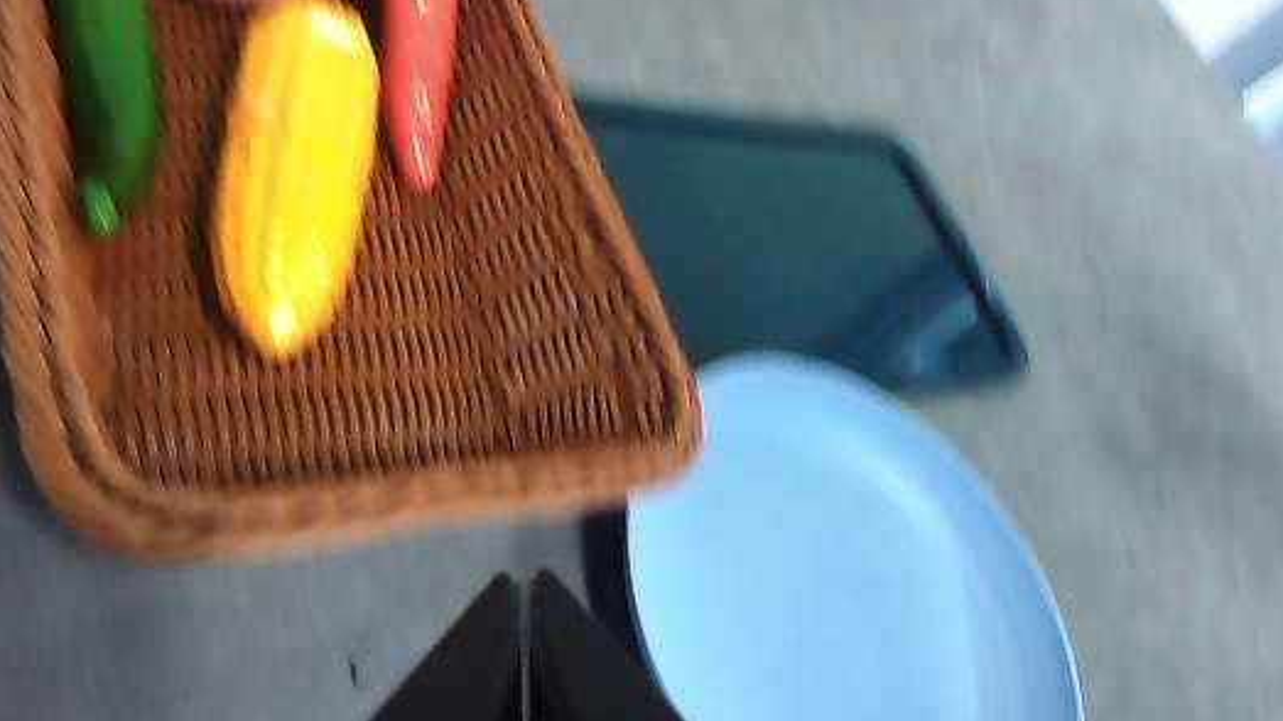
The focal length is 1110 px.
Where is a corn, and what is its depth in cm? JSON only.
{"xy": [302, 99], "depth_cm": 34.8}
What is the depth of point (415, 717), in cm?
8.9
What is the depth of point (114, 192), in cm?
32.1
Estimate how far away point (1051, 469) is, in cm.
54.3
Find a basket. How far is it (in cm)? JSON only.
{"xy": [499, 371], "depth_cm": 38.8}
